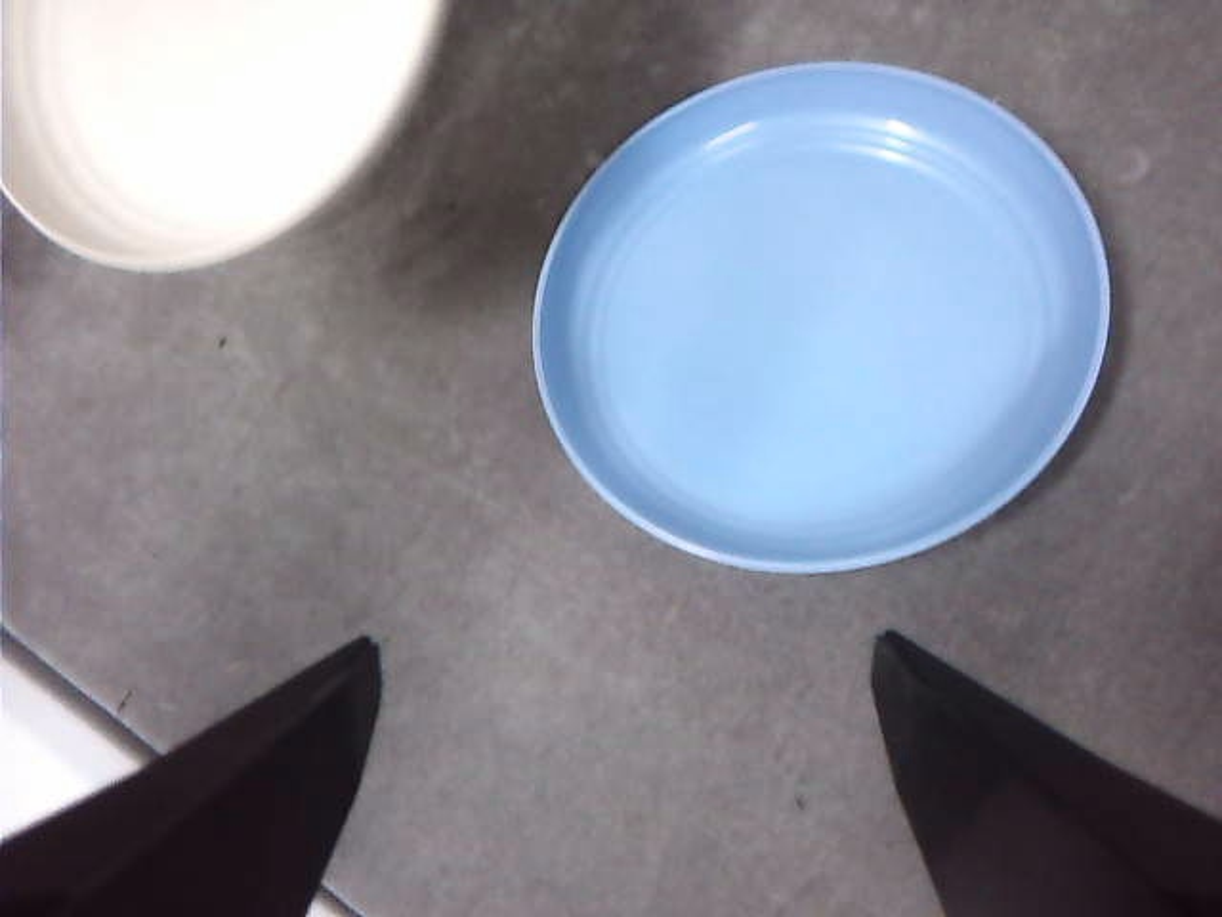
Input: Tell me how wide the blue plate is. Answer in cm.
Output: approximately 19.8 centimetres
